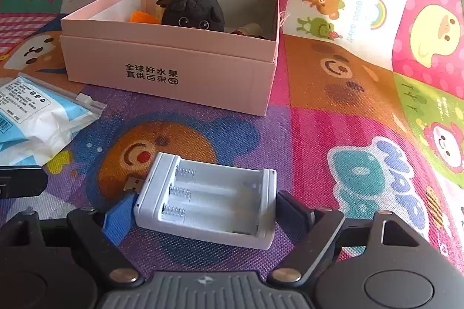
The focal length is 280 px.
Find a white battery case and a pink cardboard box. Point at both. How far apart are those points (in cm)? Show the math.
White battery case: pixel (213, 201), depth ≈ 13.9 cm
Pink cardboard box: pixel (165, 64), depth ≈ 22.1 cm
Gap in the image plane ≈ 9.8 cm
Depth gap = 22.1 - 13.9 = 8.2 cm
Straight-line distance = sqrt(gap in the image plane^2 + depth gap^2) = sqrt(9.8^2 + 8.2^2) = 12.8 cm
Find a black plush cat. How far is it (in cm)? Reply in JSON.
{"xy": [194, 9], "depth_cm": 26.4}
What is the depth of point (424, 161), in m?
0.23
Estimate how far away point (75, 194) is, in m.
0.17
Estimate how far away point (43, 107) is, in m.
0.17
